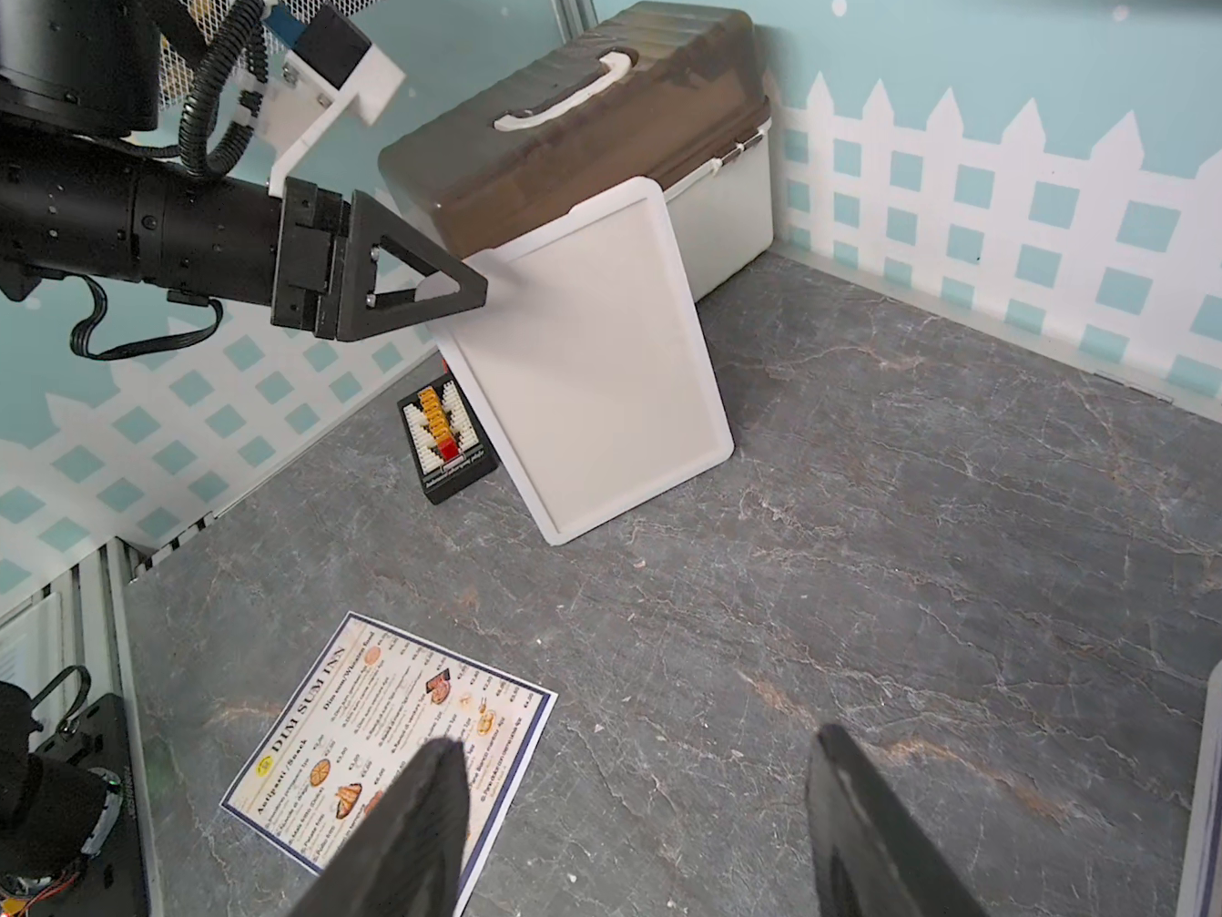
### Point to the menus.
x=392, y=739

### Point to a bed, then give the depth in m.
I don't see any bed in this image.

